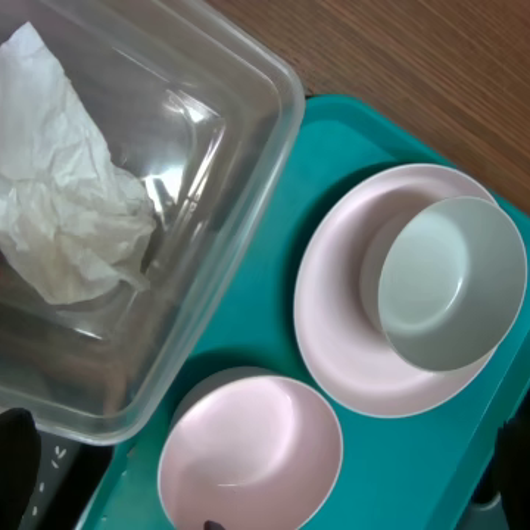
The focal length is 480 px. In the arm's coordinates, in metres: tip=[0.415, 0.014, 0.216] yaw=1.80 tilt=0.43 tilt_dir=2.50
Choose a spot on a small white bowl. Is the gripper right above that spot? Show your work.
Small white bowl: at (253, 449)
Going straight down, the gripper lands at: (151, 258)
Offset right in the picture ≈ 0.065 m
Offset up in the picture ≈ -0.139 m
Picture right, in the arm's axes = (cos(yaw), sin(yaw)) = (cos(1.80), sin(1.80)) = (-0.227, 0.974)
Picture up, in the arm's axes = (-sin(yaw), cos(yaw)) = (-0.974, -0.227)
Move = offset right × picture right + offset up × picture up = 0.065 × (-0.227, 0.974) + (-0.139) × (-0.974, -0.227) = (0.121, 0.095) m
Target = tip + move = (0.415, 0.014) + (0.121, 0.095) = (0.536, 0.109) m
Distance to move = √(0.121² + 0.095²) = 0.154 m
Lined up (within 0.02 m)? 0.154 ≥ 0.02, so no
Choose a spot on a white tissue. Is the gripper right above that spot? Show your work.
White tissue: at (27, 178)
Going straight down, the gripper lands at: (151, 258)
Offset right in the picture ≈ -0.064 m
Offset up in the picture ≈ 0.049 m
Picture right, in the arm's axes = (cos(yaw), sin(yaw)) = (cos(1.80), sin(1.80)) = (-0.227, 0.974)
Picture up, in the arm's axes = (-sin(yaw), cos(yaw)) = (-0.974, -0.227)
Move = offset right × picture right + offset up × picture up = -0.064 × (-0.227, 0.974) + 0.049 × (-0.974, -0.227) = (-0.033, -0.073) m
Target = tip + move = (0.415, 0.014) + (-0.033, -0.073) = (0.382, -0.059) m
Distance to move = √((-0.033)² + (-0.073)²) = 0.080 m
Lined up (within 0.02 m)? 0.080 ≥ 0.02, so no
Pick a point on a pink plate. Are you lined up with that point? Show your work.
Pink plate: at (361, 373)
Going straight down, the gripper lands at: (151, 258)
Offset right in the picture ≈ 0.149 m
Offset up in the picture ≈ -0.092 m
Picture right, in the arm's axes = (cos(yaw), sin(yaw)) = (cos(1.80), sin(1.80)) = (-0.227, 0.974)
Picture up, in the arm's axes = (-sin(yaw), cos(yaw)) = (-0.974, -0.227)
Move = offset right × picture right + offset up × picture up = 0.149 × (-0.227, 0.974) + (-0.092) × (-0.974, -0.227) = (0.056, 0.166) m
Target = tip + move = (0.415, 0.014) + (0.056, 0.166) = (0.471, 0.180) m
Distance to move = √(0.056² + 0.166²) = 0.175 m
Lined up (within 0.02 m)? 0.175 ≥ 0.02, so no
